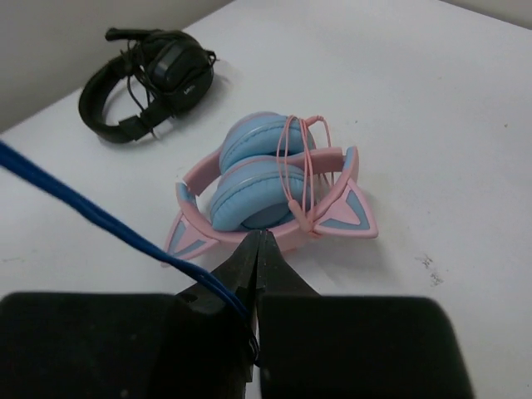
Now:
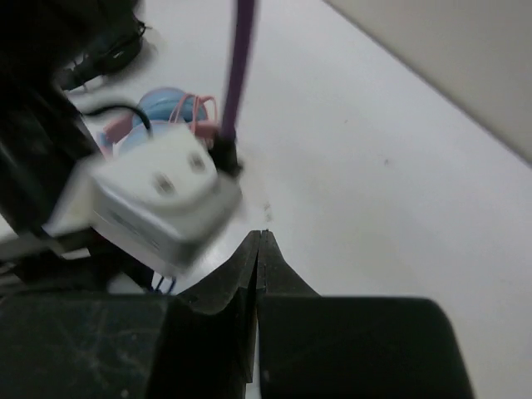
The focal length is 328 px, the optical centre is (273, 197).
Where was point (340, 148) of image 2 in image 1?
[512, 163]
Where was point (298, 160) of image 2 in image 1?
[453, 187]
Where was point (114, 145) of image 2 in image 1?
[197, 198]
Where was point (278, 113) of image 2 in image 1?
[402, 129]
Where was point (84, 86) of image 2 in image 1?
[152, 132]
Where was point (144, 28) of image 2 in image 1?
[214, 58]
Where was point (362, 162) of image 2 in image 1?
out of view
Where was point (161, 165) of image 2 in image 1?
moved
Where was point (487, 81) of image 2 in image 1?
out of view
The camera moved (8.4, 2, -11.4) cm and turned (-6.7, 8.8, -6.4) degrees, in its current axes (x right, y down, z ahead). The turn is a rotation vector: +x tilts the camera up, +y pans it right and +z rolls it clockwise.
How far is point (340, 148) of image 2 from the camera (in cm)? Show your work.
Same point in image 1: (512, 163)
Lens distortion: small
Corrected for the turn = (512, 163) rotated by (6.7, -8.8, 6.4) degrees = (449, 151)
Parallax in x = 449 − 340 = 109 px
Pixels from centre = 449 − 273 = 176 px
Depth = (focal length × move right − pixels from centre × move ahead) / parallax = (328 × 8.4 − 176 × (-11.4)) / 109 = (2755.2 − (-2006.4)) / 109 = 4761.6 / 109 = 43.7 cm
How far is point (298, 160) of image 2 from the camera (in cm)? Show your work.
Same point in image 1: (453, 187)
Lens distortion: small
Corrected for the turn = (453, 187) rotated by (6.7, -8.8, 6.4) degrees = (395, 167)
Parallax in x = 395 − 298 = 97 px
Pixels from centre = 395 − 273 = 122 px
Depth = (focal length × move right − pixels from centre × move ahead) / parallax = (328 × 8.4 − 122 × (-11.4)) / 97 = (2755.2 − (-1390.8)) / 97 = 4146 / 97 = 42.7 cm
